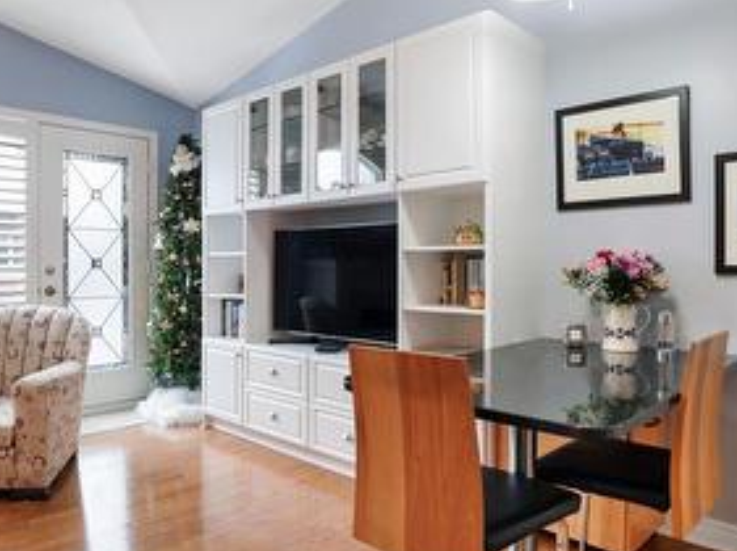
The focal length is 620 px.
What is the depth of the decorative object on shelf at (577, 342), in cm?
267.8
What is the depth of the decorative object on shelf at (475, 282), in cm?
297.9
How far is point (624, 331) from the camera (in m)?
2.480
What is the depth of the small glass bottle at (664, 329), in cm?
252.5
